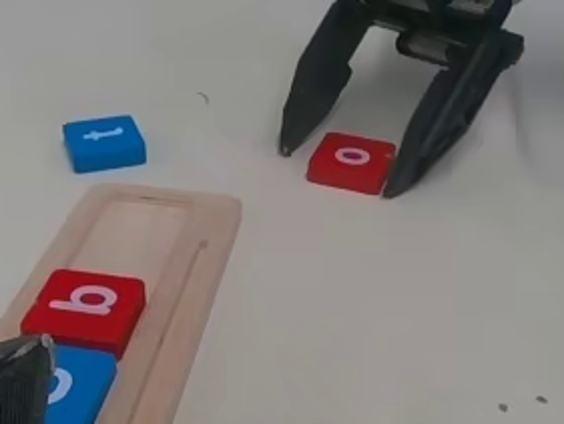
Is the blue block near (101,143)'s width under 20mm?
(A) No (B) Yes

A

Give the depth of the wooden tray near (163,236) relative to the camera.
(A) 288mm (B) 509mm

A

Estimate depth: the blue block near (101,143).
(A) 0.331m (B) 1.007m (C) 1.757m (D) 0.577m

A

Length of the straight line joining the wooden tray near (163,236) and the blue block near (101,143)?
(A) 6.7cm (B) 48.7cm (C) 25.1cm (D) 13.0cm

A

